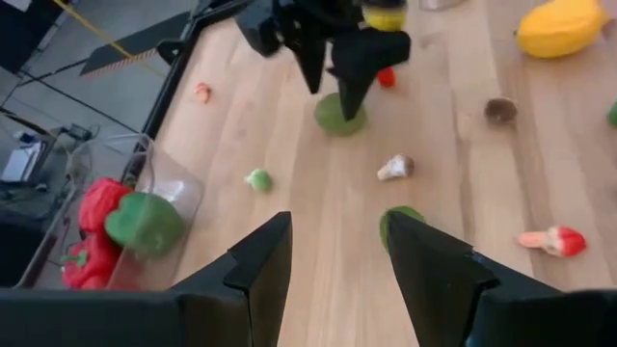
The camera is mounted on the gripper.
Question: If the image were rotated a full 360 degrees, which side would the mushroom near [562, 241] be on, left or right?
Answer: right

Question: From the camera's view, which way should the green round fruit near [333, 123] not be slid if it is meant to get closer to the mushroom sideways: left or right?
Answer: left

